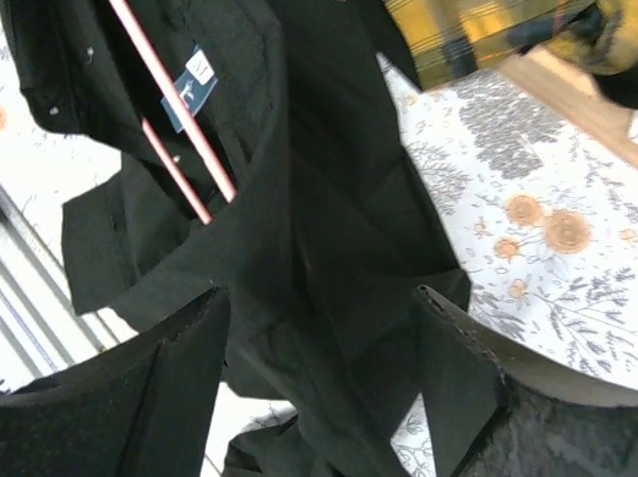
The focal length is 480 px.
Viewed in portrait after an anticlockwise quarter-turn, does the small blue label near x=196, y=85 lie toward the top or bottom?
Bottom
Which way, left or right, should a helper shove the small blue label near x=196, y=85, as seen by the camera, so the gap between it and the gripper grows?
Left
